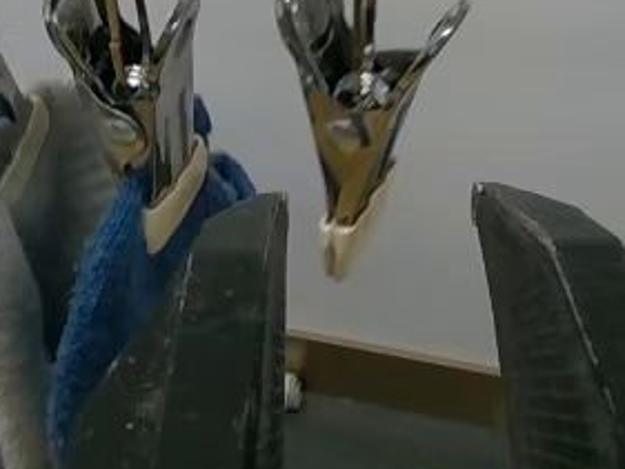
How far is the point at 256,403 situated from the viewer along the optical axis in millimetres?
69

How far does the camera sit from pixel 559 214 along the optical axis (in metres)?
0.089

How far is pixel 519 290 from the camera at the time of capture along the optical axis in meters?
0.089

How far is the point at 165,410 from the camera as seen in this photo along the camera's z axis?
69 mm

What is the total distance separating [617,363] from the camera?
7.0cm

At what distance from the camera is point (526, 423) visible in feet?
0.283

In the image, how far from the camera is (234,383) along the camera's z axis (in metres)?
0.070

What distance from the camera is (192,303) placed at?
77mm

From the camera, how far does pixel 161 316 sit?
0.254 ft

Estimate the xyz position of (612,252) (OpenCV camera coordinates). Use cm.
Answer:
(2.8, 0.2, 8.1)
